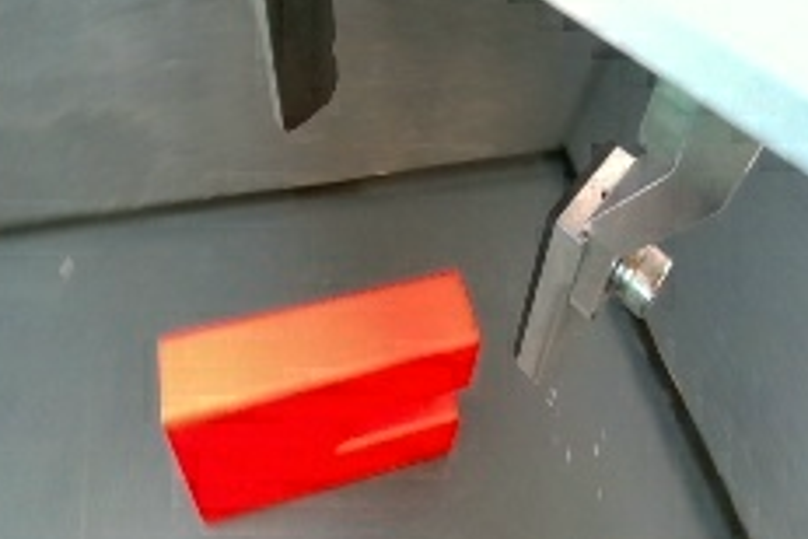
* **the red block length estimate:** 9.9 cm
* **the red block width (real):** 6.3 cm
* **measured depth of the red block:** 17.2 cm
